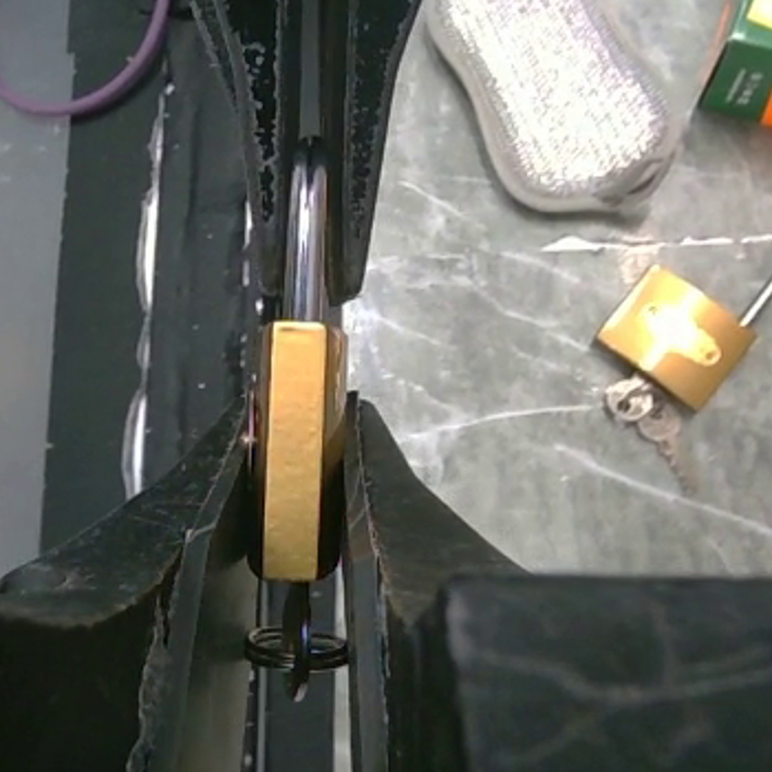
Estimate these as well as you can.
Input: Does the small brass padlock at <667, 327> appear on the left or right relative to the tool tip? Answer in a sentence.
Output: With the gripper as reference, the small brass padlock at <667, 327> sits to the right.
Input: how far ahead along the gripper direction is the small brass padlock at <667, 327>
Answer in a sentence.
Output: The forward offset of the small brass padlock at <667, 327> from the gripper's fingertips along the gripper's axis is 16.7 cm.
